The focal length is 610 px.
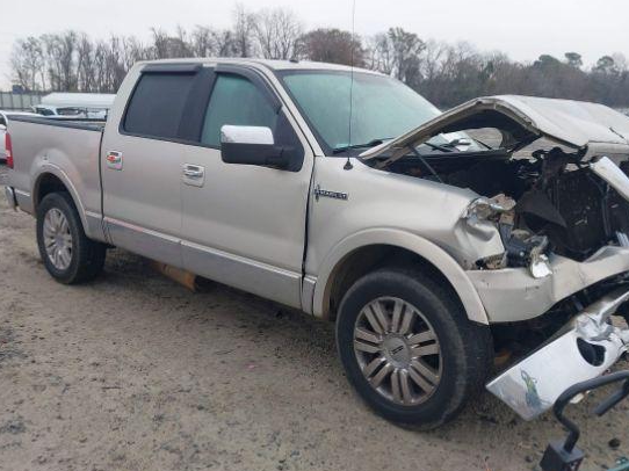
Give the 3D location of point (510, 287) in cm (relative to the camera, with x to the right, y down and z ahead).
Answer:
(96, 25, 299)

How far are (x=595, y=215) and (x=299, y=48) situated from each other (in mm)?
38697

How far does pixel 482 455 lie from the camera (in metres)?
3.23

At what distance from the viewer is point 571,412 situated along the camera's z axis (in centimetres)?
363

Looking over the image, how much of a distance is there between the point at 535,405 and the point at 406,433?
803 millimetres

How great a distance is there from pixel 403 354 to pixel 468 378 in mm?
398

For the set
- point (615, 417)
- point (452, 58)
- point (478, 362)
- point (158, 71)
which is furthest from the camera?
point (452, 58)

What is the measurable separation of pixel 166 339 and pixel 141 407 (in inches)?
40.7

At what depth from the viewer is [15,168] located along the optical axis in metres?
6.10

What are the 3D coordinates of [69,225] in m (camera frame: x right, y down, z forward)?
(-2.22, -0.09, 5.48)

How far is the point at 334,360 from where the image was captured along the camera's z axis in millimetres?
4295

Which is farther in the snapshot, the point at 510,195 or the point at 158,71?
the point at 158,71

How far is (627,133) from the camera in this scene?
3.61 metres

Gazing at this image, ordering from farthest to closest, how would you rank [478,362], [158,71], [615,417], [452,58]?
[452,58]
[158,71]
[615,417]
[478,362]

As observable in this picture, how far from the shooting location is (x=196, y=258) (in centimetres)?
437

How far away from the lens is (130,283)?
5.89m

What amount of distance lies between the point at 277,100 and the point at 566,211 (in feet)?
6.18

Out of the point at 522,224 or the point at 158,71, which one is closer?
the point at 522,224

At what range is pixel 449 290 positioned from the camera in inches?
126

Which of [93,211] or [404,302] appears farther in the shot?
[93,211]

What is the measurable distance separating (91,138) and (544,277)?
384 centimetres

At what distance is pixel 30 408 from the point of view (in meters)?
3.52

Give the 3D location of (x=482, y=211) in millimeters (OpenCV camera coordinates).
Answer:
(851, -121, 3097)
